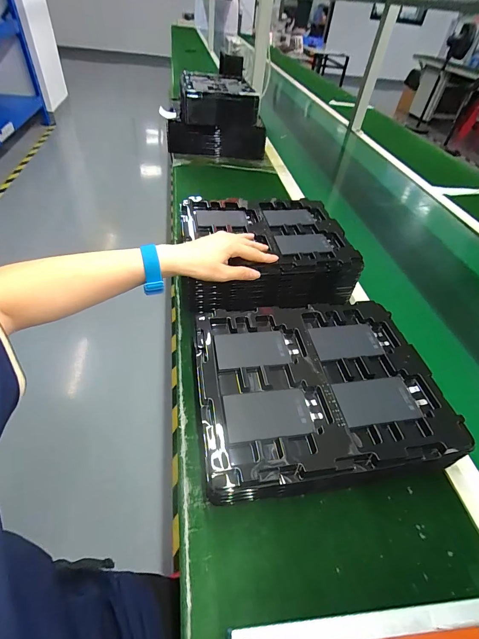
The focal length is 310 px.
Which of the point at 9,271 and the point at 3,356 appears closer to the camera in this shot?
the point at 3,356

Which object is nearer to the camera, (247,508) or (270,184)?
(247,508)

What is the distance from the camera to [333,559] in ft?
0.962

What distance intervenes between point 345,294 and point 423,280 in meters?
0.833

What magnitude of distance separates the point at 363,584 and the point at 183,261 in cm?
38.3

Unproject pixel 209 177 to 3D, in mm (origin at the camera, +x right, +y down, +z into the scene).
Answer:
(-88, -423, 937)

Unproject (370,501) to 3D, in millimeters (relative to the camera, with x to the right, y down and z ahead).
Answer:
(139, 193, 332)

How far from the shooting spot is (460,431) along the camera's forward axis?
0.328 meters

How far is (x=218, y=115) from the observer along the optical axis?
89.2cm

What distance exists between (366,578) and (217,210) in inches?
21.62

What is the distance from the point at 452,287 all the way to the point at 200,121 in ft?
3.242

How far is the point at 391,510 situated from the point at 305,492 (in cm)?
9.1

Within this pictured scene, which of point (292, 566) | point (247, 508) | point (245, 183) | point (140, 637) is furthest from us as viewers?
point (245, 183)

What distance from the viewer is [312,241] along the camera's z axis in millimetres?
539

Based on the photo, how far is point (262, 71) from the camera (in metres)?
1.118

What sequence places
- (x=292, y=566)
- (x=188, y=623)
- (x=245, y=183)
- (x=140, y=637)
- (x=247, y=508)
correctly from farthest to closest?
(x=245, y=183) → (x=140, y=637) → (x=247, y=508) → (x=292, y=566) → (x=188, y=623)

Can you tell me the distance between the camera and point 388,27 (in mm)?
1148

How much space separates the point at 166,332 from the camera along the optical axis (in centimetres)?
103.9

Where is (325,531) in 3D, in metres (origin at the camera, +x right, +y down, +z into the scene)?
(0.085, 0.209, 0.309)

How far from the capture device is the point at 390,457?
0.303 m

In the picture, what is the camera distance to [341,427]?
0.322m

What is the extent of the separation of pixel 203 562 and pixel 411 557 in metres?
0.198

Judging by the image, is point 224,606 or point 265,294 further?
point 265,294
